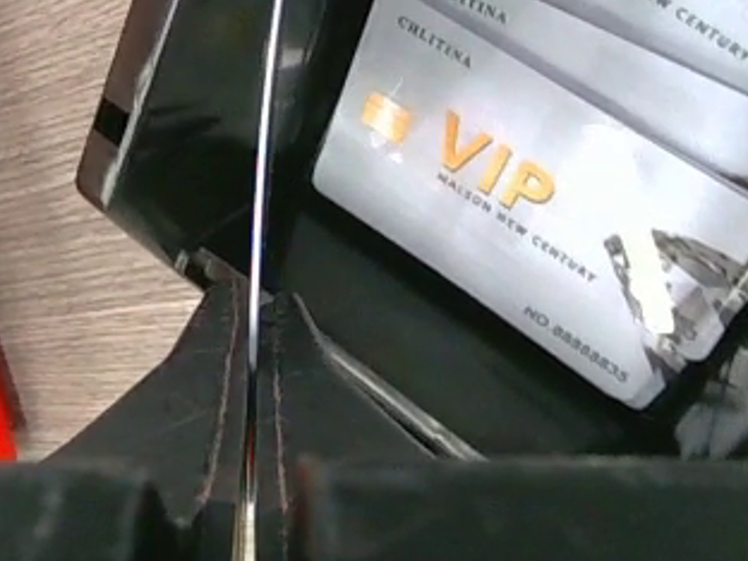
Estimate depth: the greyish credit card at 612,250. 18.3 centimeters
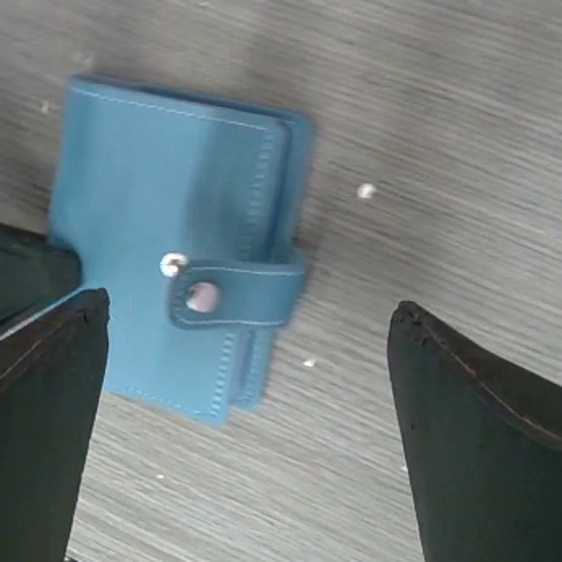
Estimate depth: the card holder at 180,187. 19.1 centimeters
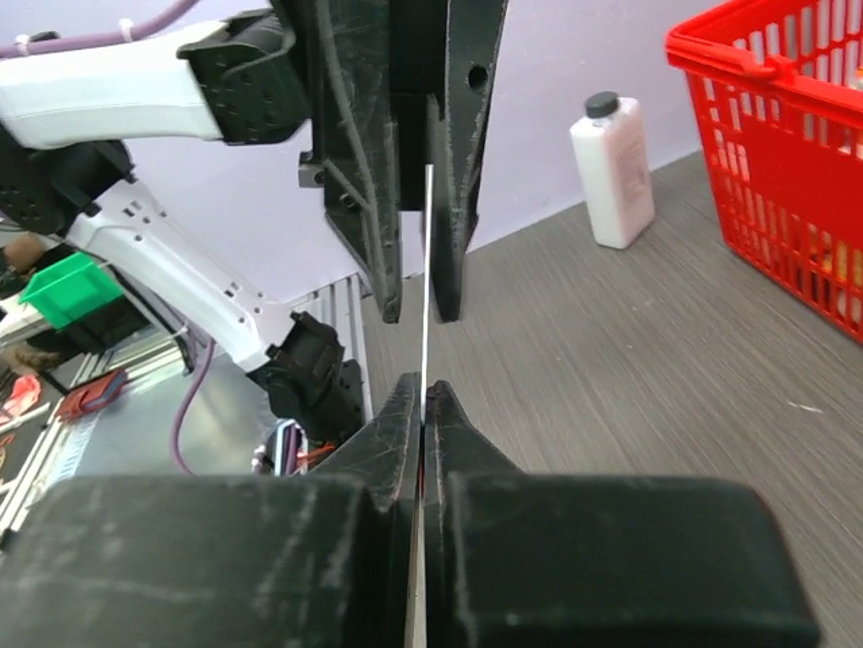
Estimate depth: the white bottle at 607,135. 55.6 centimeters
